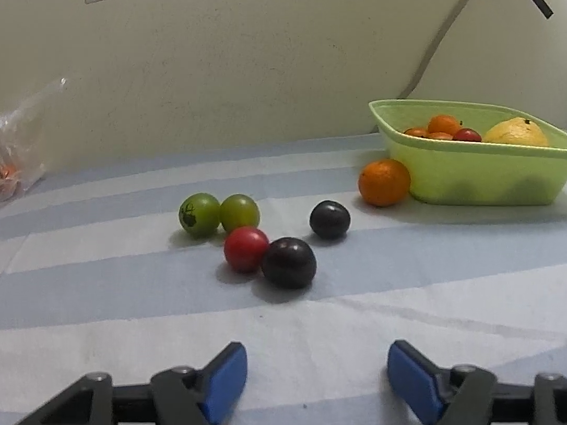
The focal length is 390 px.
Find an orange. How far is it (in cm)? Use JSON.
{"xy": [385, 181], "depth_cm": 26.8}
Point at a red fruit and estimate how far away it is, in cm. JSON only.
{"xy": [245, 244], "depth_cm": 20.8}
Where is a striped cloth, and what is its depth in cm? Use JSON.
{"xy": [83, 275], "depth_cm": 21.9}
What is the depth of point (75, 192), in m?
0.346
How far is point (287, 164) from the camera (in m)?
0.372
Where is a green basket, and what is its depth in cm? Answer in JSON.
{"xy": [465, 174], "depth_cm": 26.0}
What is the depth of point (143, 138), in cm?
42.0
